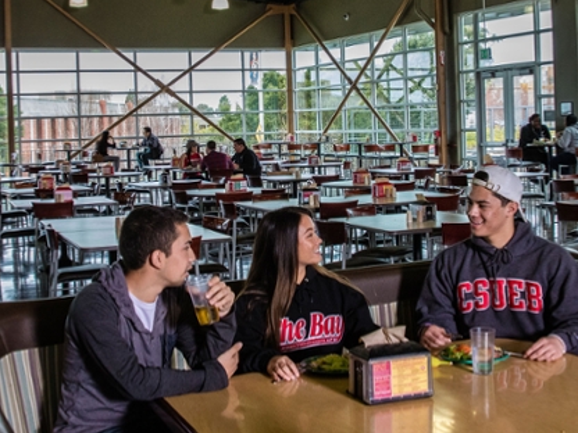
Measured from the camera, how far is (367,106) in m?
17.4

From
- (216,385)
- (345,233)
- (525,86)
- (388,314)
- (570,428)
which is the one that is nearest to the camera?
(570,428)

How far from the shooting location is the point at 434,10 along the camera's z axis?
15.0 metres

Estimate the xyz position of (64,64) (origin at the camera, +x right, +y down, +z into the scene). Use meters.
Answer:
(-4.69, -3.18, 17.79)

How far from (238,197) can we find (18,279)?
2040mm

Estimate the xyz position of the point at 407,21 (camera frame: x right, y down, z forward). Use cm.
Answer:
(223, -367, 1597)

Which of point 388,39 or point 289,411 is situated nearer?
point 289,411

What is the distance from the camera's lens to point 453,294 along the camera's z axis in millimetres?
3021

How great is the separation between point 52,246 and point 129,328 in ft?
13.8

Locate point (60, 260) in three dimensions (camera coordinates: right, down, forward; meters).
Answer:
(-1.82, 0.34, 6.94)

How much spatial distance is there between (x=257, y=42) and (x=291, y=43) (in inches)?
32.5

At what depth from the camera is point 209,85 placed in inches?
752

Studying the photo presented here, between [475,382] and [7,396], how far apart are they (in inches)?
54.8

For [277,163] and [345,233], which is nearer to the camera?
[345,233]

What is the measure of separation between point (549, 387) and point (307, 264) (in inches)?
38.3

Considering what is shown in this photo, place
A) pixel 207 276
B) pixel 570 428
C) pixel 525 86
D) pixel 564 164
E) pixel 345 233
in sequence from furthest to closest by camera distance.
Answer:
1. pixel 525 86
2. pixel 564 164
3. pixel 345 233
4. pixel 207 276
5. pixel 570 428

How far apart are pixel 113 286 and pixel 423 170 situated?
839cm

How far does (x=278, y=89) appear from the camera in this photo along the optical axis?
1993 cm

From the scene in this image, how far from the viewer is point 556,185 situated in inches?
334

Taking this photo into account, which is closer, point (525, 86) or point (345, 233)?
point (345, 233)

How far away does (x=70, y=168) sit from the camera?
14.7 meters

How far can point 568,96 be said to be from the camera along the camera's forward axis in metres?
12.7

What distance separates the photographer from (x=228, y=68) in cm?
1929
